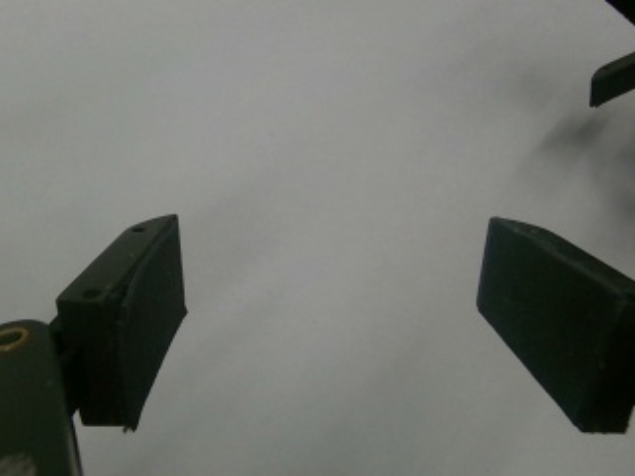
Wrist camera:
The spot at column 282, row 213 farther than the spot at column 544, row 369 by?
[A] 0.121 m
[B] 0.653 m
[C] 0.212 m
[D] 0.373 m
A
Tell me the distance from the viewpoint to the spot at column 505, row 421.
[A] 0.133 m
[B] 0.206 m
B
Work out whether the spot at column 98, row 46 or the spot at column 632, row 290 is the more distant one.
[A] the spot at column 632, row 290
[B] the spot at column 98, row 46
B
which one is more distant the spot at column 568, row 359 or the spot at column 38, row 82
[A] the spot at column 38, row 82
[B] the spot at column 568, row 359
A
How far do you reckon the spot at column 505, row 421 is from the spot at column 98, row 46?
[A] 0.125 m
[B] 0.269 m
B
If you measured straight from the spot at column 544, row 369 to the spot at column 632, row 290 with a ruler, what would you get?
[A] 0.023 m
[B] 0.007 m
[C] 0.013 m
A
